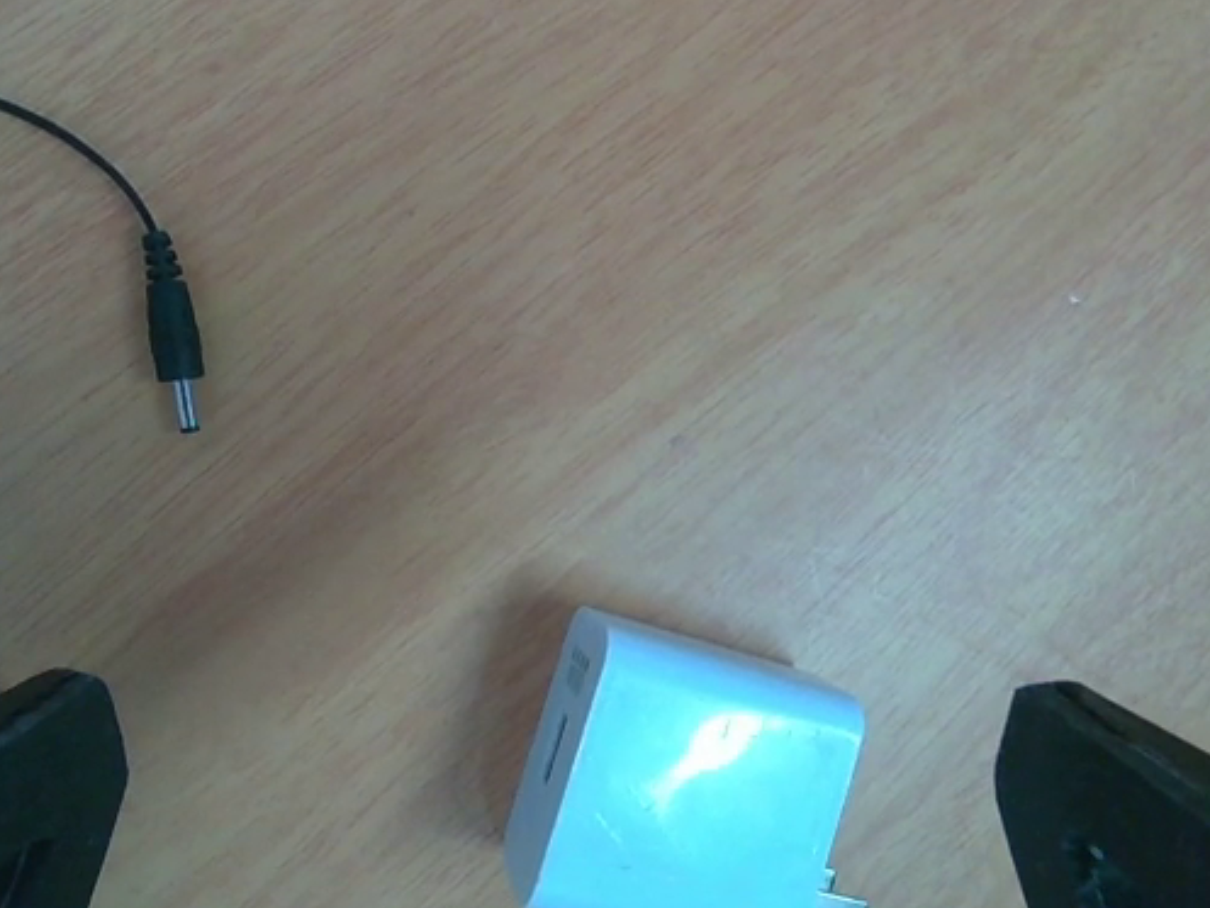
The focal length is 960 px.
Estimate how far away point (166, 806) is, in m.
0.17
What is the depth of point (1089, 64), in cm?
21.1
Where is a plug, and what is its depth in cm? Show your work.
Location: (169, 307)
Edge pixels: (153, 233), (192, 431)
Size in pixels = √((192 - 153)² + (431 - 233)²) = 202 px
True size ≈ 3.5 cm
Distance from the camera = focal length × true size / size in pixels = 960 × 3.5 / 202 = 16.6 cm
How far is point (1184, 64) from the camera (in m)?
0.22
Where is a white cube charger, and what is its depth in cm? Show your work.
Location: (690, 770)
Edge pixels: (530, 752), (833, 835)
Size in pixels = √((833 - 530)² + (835 - 752)²) = 314 px
True size ≈ 5.5 cm
Distance from the camera = focal length × true size / size in pixels = 960 × 5.5 / 314 = 16.8 cm
